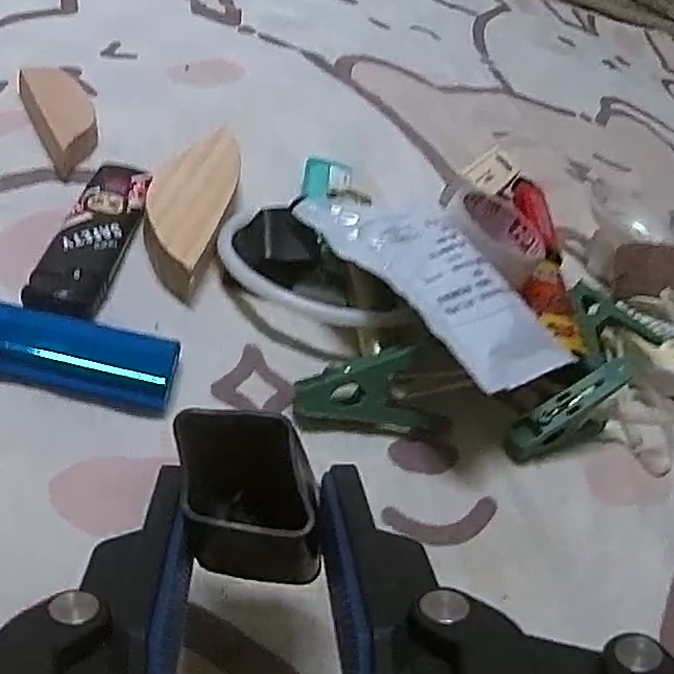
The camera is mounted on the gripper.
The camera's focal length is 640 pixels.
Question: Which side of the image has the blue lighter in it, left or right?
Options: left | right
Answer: left

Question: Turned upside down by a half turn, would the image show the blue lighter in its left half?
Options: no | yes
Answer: no

